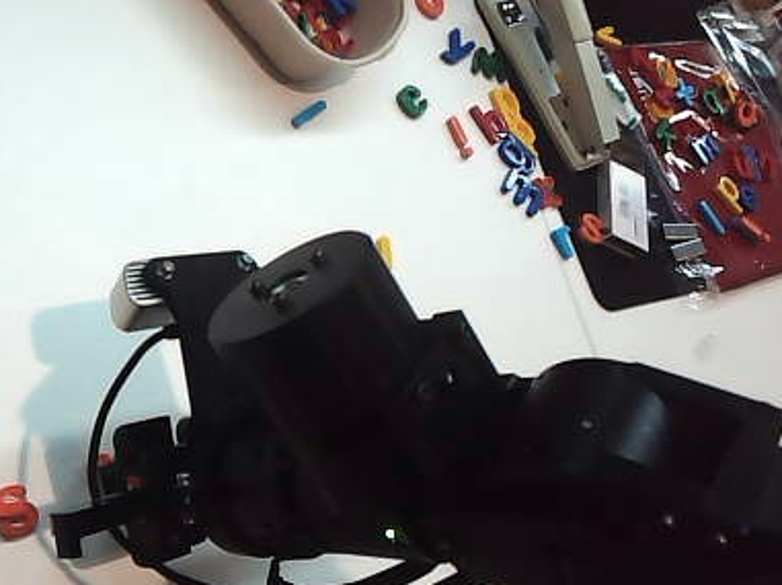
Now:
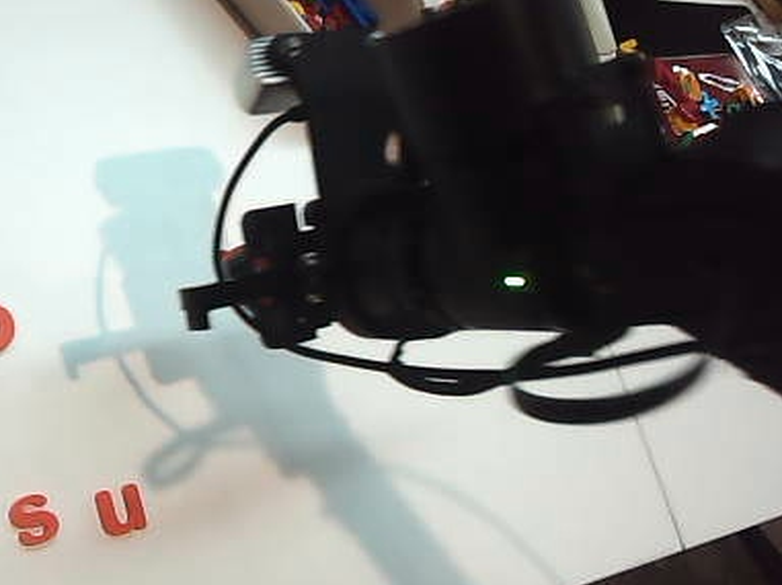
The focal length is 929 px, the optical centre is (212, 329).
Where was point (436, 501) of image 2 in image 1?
hidden
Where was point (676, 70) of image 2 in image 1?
[652, 57]
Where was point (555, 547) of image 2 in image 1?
hidden
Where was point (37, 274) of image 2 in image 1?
[15, 263]
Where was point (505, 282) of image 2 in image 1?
moved
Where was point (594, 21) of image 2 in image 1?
[570, 8]
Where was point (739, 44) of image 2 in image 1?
[715, 31]
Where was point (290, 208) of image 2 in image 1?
moved
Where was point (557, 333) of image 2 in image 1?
moved
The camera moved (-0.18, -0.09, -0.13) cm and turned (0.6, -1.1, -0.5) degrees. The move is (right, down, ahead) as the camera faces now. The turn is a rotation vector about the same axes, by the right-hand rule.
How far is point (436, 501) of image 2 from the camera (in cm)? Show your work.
Same point in image 1: hidden, so can't triangulate
Estimated depth ≈ 55.4 cm
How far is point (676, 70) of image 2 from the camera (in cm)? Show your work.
Same point in image 1: (652, 57)
Lens distortion: small
Without the rotation = (652, 57) rotated by (-0.6, 1.1, 0.5) degrees = (675, 69)
Parallax in x = 675 − 676 = -1 px, too small to triangulate
Estimated depth ≈ 80.8 cm
